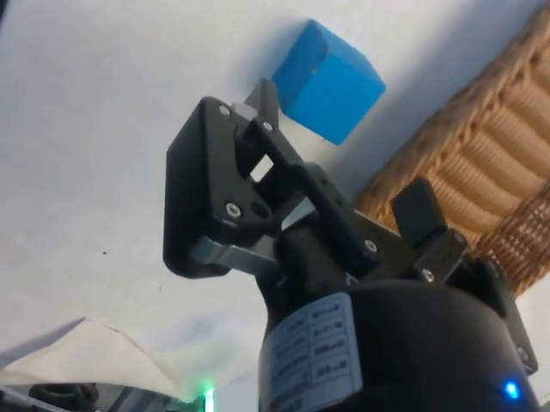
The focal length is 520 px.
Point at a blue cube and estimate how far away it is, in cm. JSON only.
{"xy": [331, 81], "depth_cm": 32.3}
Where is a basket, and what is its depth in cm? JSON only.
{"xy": [481, 172], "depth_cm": 43.6}
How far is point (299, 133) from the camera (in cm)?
40.2
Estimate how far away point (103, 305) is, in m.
0.491
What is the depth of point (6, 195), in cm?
39.9
